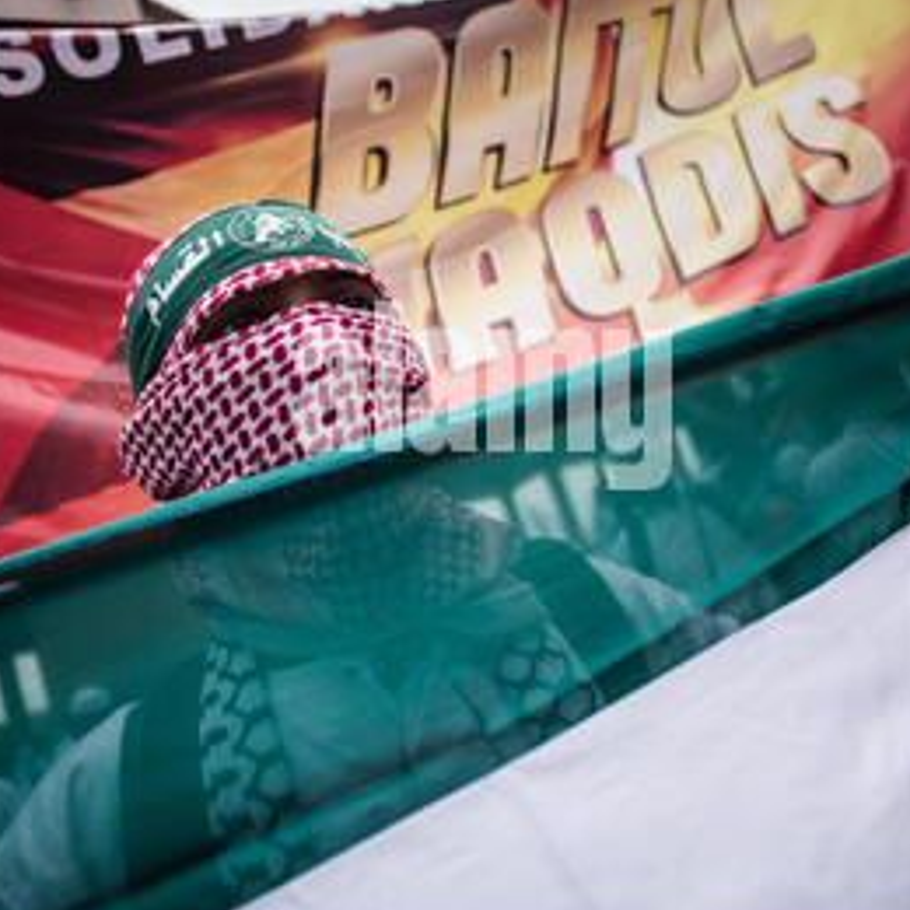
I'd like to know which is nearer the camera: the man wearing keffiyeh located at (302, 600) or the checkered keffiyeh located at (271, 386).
the man wearing keffiyeh
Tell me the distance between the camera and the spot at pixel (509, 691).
52.6 centimeters
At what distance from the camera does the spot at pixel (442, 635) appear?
53.1 centimeters
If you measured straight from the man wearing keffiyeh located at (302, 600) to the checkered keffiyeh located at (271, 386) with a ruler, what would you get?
18.3 centimeters
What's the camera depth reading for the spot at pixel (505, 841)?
48.1 centimeters
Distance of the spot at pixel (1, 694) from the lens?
48.0 centimeters
